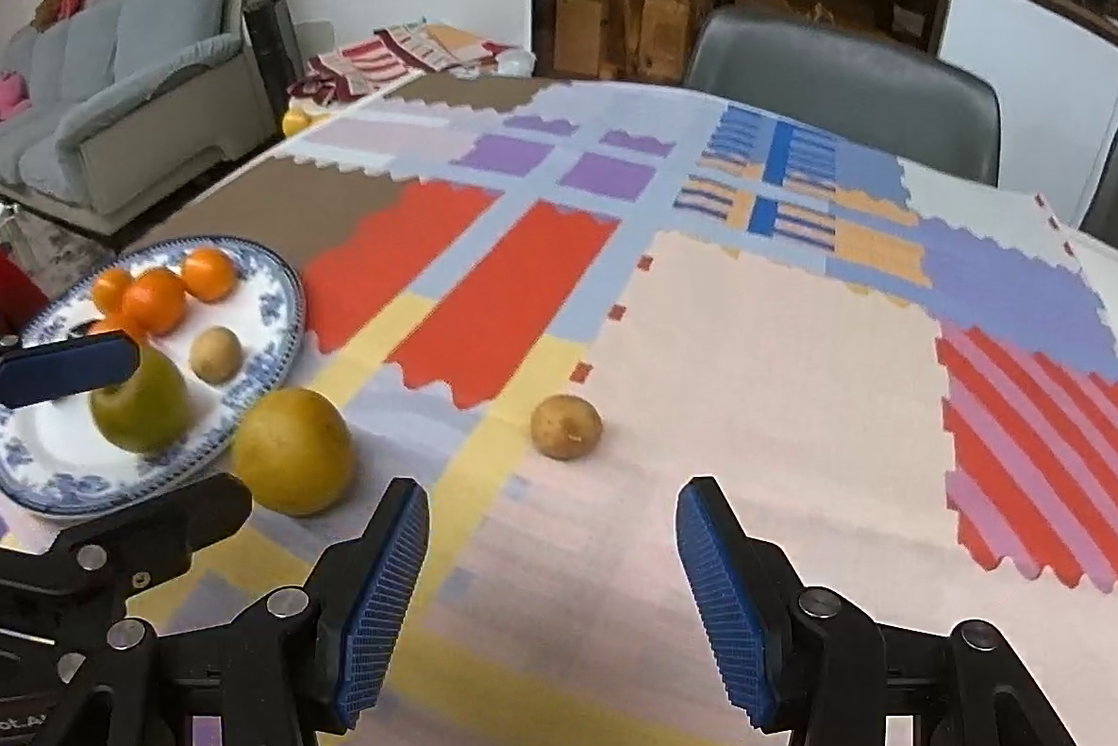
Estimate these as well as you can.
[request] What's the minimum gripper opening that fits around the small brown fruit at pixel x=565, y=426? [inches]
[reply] 1.1 inches.
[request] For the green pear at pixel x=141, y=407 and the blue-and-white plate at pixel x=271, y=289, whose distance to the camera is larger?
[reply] The blue-and-white plate.
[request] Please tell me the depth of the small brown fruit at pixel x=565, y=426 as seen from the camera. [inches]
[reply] 8.7 inches.
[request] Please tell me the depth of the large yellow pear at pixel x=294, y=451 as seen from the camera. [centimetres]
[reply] 18.5 centimetres.
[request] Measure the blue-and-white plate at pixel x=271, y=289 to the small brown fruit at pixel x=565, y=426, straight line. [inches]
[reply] 7.5 inches.
